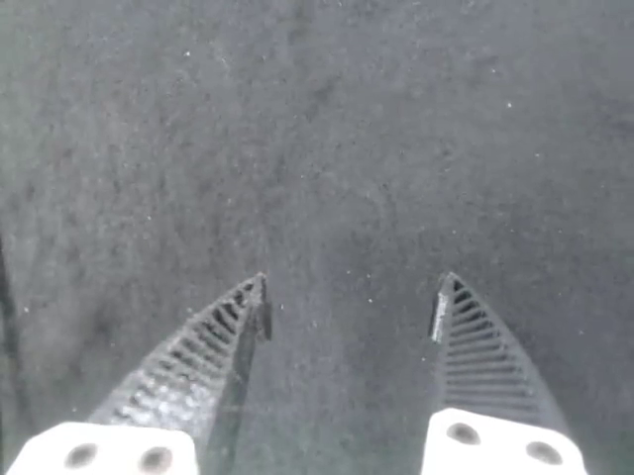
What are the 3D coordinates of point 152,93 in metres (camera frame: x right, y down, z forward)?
(-0.063, -0.055, 0.179)

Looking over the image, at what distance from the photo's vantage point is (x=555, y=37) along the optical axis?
0.16 metres

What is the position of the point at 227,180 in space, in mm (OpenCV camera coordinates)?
(-32, -19, 169)

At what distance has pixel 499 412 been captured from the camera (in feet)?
0.27

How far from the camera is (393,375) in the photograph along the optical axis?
14.9cm

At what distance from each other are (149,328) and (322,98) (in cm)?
10.6

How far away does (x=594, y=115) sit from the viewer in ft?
0.50

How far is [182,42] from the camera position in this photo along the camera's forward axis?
0.18 m

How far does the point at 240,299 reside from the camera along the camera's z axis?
117mm

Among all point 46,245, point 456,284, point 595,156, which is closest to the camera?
point 456,284

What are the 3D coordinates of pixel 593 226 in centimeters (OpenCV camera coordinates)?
(9.2, -0.2, 14.7)

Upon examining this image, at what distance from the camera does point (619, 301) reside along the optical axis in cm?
14.2

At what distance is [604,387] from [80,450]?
0.14 meters

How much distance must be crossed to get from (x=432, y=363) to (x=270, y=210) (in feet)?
0.25

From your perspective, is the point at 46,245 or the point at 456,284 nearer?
the point at 456,284

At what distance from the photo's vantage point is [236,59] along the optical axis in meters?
0.18

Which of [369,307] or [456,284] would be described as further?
[369,307]

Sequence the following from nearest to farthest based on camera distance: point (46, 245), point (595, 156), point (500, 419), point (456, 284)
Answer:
point (500, 419)
point (456, 284)
point (595, 156)
point (46, 245)

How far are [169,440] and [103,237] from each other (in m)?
0.12

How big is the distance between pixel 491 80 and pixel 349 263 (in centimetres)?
8.2

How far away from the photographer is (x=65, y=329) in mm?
168

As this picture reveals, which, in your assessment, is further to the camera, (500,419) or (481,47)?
(481,47)

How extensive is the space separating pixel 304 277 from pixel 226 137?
6.2cm
